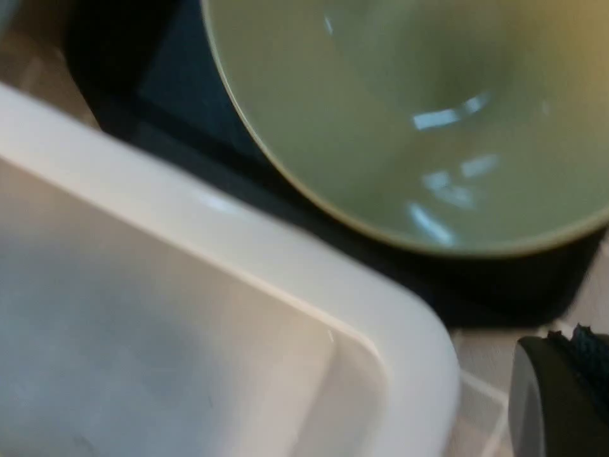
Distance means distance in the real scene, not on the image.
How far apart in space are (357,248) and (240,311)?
0.246 ft

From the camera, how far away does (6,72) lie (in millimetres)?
336

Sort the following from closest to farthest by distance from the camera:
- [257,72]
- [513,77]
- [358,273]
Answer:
[358,273] → [257,72] → [513,77]

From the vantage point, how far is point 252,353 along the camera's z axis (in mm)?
317

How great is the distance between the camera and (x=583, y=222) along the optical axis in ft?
0.750

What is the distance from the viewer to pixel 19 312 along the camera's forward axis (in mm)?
328

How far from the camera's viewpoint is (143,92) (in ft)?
1.072

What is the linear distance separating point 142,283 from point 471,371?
7.35 inches

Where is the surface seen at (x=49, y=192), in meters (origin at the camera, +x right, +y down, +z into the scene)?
(-0.140, -0.020, 0.329)

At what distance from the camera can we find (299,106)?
27.1 centimetres

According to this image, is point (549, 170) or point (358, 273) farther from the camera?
point (549, 170)

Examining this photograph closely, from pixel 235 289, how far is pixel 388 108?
13.0cm

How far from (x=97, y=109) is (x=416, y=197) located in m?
0.171

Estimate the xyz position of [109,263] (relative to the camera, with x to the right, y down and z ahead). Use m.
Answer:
(-0.107, 0.019, 0.325)

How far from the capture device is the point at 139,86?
12.88 inches

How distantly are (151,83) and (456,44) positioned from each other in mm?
170

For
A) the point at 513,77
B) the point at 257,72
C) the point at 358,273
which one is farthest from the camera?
the point at 513,77

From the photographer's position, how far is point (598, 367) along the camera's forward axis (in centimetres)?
9.9

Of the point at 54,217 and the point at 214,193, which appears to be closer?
the point at 214,193

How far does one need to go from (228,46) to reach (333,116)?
64 mm

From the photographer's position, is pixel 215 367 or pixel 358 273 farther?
pixel 215 367

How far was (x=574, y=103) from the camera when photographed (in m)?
0.281

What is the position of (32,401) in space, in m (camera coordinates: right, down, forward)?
(-0.148, 0.094, 0.325)
